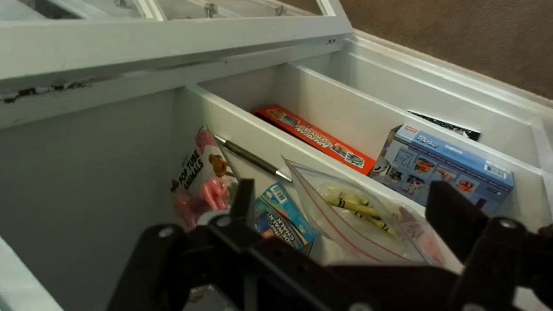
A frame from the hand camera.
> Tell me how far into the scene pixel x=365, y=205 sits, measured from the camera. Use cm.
36.4 cm.
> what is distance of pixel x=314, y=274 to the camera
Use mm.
82 mm.
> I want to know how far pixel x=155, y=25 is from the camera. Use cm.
41.2 cm.
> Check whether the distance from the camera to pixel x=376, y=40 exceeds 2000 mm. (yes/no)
No.
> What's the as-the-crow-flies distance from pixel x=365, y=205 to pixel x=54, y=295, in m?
0.486 m.
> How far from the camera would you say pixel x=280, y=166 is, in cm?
42.8 cm.
